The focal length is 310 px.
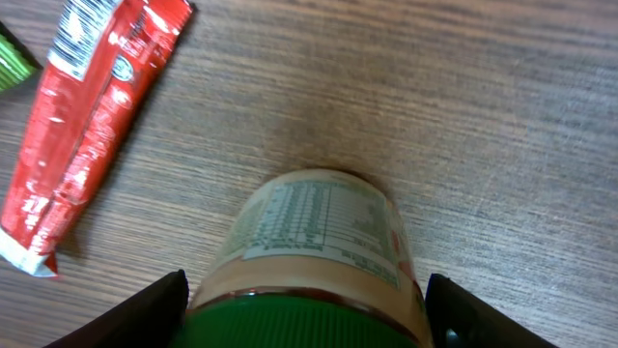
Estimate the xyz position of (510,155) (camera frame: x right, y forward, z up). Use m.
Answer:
(0.069, 0.105, 0.006)

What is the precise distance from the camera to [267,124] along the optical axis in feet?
0.367

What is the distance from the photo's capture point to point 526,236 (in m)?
0.118

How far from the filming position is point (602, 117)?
0.096m

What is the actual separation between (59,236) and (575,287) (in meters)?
0.217

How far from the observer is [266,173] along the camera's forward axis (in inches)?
4.77

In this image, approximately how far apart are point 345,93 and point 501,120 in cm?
5.1

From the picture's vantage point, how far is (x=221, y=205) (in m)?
0.131

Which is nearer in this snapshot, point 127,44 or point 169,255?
point 127,44

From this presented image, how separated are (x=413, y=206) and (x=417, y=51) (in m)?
0.056

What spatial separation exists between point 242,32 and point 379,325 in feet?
0.296

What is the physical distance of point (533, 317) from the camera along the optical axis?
0.446ft

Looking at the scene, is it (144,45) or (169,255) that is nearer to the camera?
(144,45)

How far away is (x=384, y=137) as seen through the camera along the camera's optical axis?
0.356ft

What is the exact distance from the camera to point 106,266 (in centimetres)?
15.8

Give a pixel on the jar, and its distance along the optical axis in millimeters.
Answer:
[314,232], 79 millimeters

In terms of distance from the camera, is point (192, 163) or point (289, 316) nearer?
point (289, 316)

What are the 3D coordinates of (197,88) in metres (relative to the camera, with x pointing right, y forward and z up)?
(-0.038, 0.109, 0.030)
